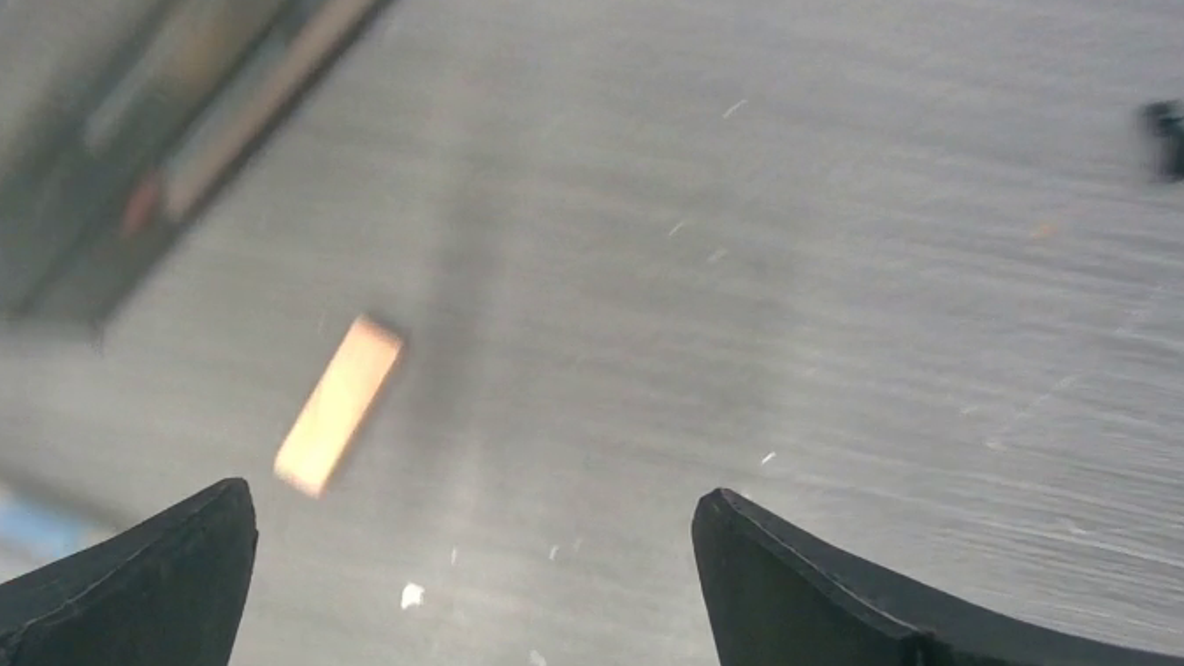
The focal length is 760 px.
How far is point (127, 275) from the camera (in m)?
0.356
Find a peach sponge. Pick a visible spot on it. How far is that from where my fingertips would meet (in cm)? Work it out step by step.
Where the fingertips would meet: at (470, 504), depth ≈ 14.9 cm
Peach sponge: at (339, 406), depth ≈ 33.6 cm
Forward = object depth − fingertip depth = 33.6 − 14.9 = 18.7 cm
Right of the fingertips ≈ -6.1 cm
Down from the fingertips ≈ -2.0 cm
Straight-line distance = √(forward² + right² + down²) = √(18.7² + (-6.1)² + (-2.0)²) = 19.8 cm
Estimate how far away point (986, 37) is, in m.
0.321
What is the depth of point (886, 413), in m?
0.330
